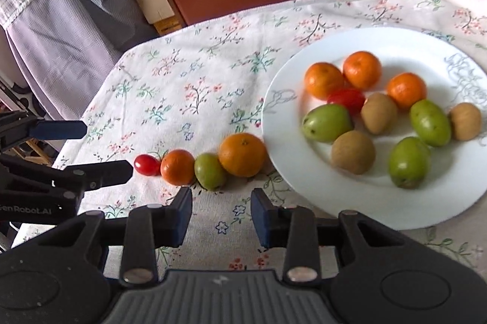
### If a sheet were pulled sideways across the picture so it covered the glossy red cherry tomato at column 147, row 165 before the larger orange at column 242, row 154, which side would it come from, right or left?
left

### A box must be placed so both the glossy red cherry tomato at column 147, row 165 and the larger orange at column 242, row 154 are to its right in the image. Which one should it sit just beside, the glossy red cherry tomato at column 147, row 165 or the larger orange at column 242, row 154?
the glossy red cherry tomato

